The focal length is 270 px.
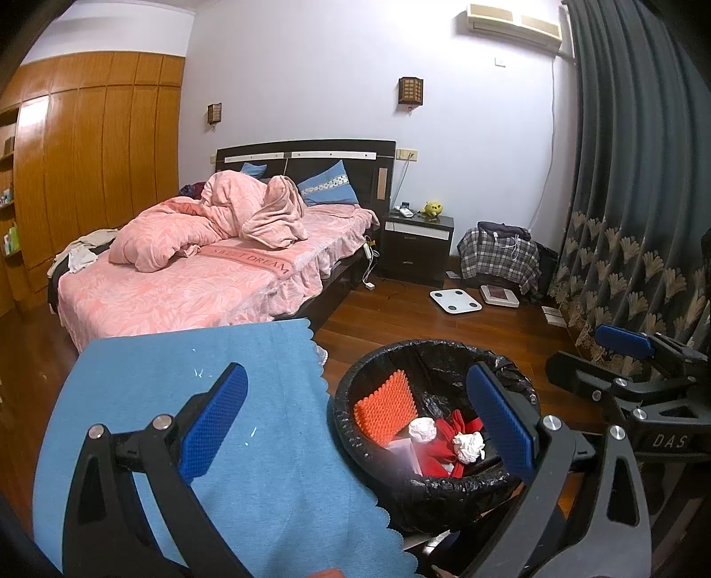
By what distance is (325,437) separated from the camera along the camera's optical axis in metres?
0.349

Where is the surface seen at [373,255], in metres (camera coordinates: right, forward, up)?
(0.111, 1.895, 0.254)

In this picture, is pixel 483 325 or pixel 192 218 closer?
pixel 192 218

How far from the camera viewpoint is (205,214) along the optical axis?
3.977ft

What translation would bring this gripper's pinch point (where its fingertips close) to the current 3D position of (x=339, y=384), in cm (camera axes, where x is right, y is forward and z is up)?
(-2.8, 29.2, -11.4)

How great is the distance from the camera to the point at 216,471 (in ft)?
0.879

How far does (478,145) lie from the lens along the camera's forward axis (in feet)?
5.758

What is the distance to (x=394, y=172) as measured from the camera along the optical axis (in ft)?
6.787

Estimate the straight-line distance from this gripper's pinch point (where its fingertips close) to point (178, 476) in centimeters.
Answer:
9.6

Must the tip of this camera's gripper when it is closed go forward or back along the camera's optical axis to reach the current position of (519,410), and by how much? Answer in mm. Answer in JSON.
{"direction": "back", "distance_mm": 55}

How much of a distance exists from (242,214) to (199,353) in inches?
35.75

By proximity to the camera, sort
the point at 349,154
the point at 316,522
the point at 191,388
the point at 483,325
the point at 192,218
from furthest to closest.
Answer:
the point at 349,154
the point at 483,325
the point at 192,218
the point at 191,388
the point at 316,522

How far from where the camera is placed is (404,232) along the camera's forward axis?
1.866 m

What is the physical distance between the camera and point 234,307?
0.796 m

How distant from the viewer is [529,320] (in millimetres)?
1593

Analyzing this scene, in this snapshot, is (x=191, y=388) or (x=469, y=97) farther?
(x=469, y=97)

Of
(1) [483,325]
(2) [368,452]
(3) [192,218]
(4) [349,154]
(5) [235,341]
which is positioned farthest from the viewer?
(4) [349,154]

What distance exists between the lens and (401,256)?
194.5 cm

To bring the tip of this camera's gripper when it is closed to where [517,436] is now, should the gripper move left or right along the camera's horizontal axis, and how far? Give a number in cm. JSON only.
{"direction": "right", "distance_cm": 5.1}

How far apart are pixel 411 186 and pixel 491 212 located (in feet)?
2.249

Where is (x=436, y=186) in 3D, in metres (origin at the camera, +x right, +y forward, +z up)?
(0.627, 2.006, 0.843)

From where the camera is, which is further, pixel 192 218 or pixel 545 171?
pixel 545 171

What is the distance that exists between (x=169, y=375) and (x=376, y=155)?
6.901 ft

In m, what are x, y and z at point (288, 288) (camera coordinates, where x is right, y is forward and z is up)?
(-0.279, 1.077, 0.014)

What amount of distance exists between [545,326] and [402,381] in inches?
62.63

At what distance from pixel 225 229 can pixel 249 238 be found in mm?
155

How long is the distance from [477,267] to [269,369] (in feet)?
5.852
